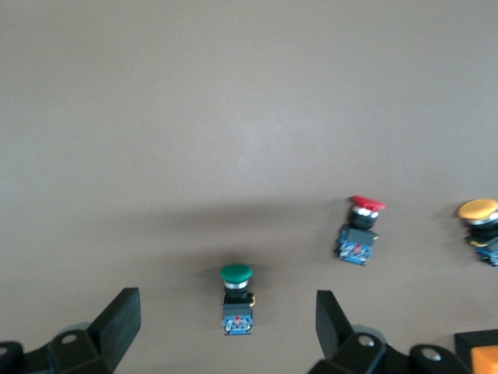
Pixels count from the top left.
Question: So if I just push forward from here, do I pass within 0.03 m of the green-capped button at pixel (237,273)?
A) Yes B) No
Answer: B

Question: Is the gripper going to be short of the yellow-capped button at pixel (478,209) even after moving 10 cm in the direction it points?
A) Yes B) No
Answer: A

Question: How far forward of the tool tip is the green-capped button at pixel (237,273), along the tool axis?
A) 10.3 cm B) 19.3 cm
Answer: B

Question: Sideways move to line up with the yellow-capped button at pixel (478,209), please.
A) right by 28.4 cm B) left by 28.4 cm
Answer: A

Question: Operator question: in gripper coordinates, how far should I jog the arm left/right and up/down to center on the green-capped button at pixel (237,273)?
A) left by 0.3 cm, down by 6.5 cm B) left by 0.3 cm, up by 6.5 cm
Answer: A

